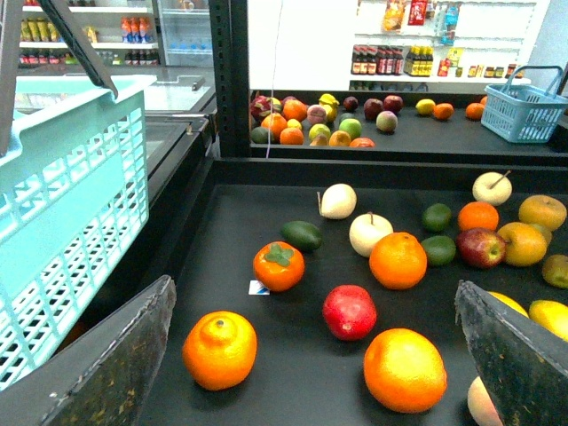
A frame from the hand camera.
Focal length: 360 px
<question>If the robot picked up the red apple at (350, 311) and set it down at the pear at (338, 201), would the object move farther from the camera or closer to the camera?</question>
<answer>farther</answer>
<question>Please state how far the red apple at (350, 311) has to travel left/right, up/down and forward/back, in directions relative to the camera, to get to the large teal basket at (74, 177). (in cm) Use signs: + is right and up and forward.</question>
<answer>-27.6, 16.8, -20.3</answer>
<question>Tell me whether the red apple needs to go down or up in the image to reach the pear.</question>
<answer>up</answer>
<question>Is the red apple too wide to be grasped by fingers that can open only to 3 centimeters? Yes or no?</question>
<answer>yes</answer>
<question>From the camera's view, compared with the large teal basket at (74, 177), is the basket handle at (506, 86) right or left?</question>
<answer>right</answer>
